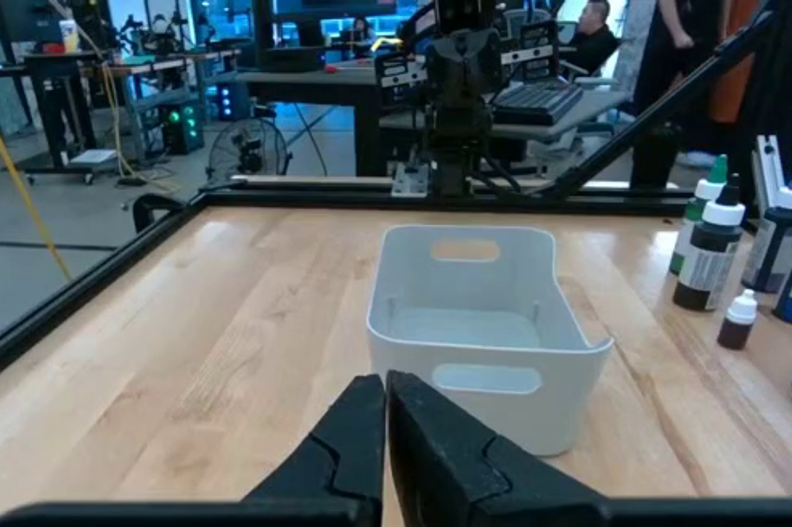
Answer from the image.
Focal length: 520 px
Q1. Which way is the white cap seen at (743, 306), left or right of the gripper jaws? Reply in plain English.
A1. Right, judging by the image.

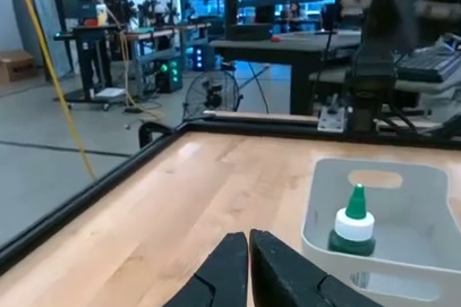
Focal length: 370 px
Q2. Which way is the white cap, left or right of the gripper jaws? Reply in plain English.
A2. Right, judging by the image.

